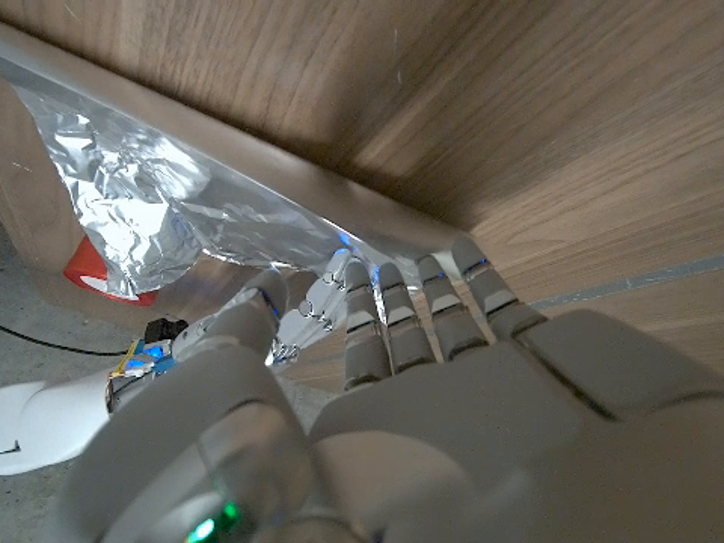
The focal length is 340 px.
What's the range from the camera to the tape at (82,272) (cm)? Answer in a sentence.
It's about 37.0 cm away.

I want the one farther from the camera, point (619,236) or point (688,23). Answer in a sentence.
Point (619,236) is further away.

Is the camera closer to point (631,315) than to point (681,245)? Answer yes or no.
No

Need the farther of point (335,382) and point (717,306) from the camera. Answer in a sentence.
Point (335,382), it's more distant.

